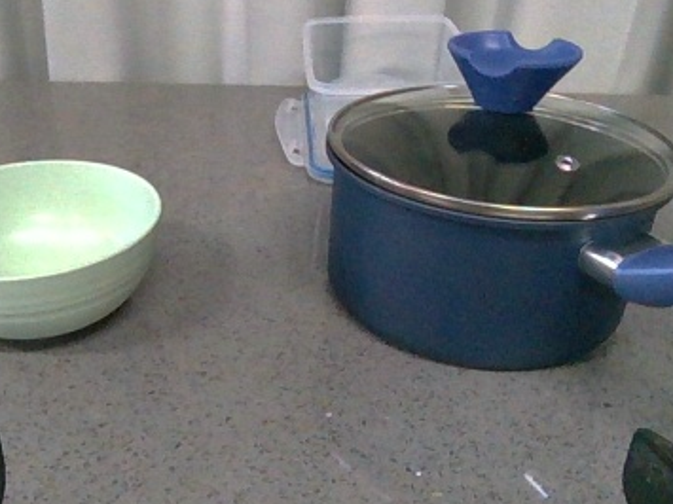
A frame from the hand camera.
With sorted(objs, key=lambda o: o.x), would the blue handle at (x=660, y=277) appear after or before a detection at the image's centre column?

after

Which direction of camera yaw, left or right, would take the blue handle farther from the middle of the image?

left

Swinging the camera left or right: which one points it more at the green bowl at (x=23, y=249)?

left

